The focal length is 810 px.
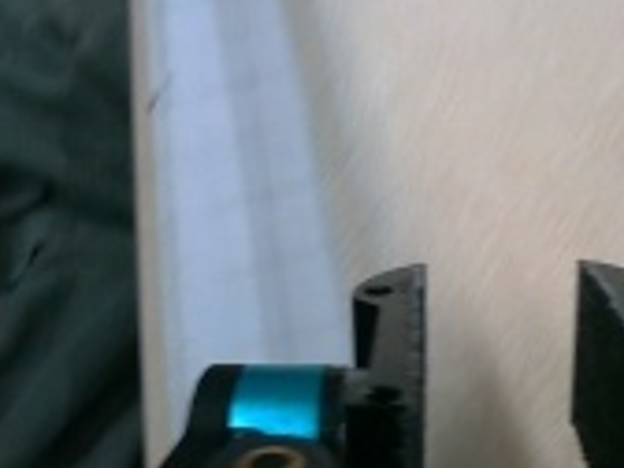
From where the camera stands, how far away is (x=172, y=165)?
206 mm

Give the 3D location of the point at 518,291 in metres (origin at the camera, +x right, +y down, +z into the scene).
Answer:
(0.042, 0.012, 0.161)

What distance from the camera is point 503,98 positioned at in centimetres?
19.2

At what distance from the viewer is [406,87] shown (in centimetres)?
20.2

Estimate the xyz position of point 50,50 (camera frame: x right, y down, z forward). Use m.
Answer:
(-0.101, -0.071, 0.340)

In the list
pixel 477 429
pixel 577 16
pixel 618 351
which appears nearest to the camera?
pixel 618 351

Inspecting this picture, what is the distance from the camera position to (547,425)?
0.143 meters

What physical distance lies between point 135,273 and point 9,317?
0.146 feet

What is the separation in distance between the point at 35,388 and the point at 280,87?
12.0 centimetres

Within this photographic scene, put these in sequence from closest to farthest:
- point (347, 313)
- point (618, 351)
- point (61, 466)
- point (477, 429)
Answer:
point (618, 351) < point (477, 429) < point (347, 313) < point (61, 466)

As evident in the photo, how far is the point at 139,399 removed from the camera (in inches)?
10.23

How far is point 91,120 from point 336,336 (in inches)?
7.37

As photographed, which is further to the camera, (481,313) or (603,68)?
(603,68)

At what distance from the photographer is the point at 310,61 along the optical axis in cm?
21.7

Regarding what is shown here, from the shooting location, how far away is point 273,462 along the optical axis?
70 millimetres

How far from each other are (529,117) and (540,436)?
0.079m

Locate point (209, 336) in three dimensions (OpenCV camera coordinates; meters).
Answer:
(-0.021, 0.022, 0.174)

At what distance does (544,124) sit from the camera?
185mm

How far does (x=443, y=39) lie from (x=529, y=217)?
0.198 feet

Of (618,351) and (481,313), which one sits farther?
(481,313)

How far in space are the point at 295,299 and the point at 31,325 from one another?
0.473ft

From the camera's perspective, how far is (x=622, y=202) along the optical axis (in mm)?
167

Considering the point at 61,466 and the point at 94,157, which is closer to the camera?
the point at 61,466
